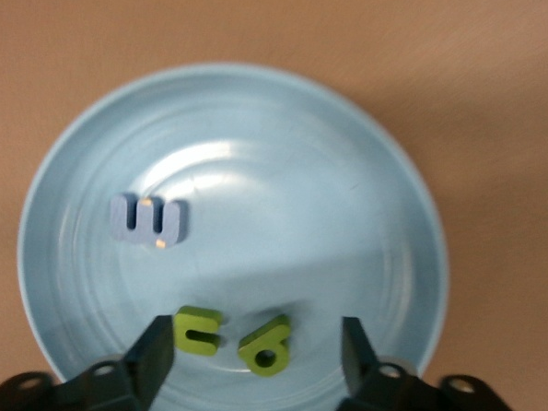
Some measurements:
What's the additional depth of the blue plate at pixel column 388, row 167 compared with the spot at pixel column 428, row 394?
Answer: Estimated 0.049 metres.
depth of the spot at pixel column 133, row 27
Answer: The depth is 0.171 metres.
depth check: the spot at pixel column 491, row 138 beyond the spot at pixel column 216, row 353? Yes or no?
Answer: no
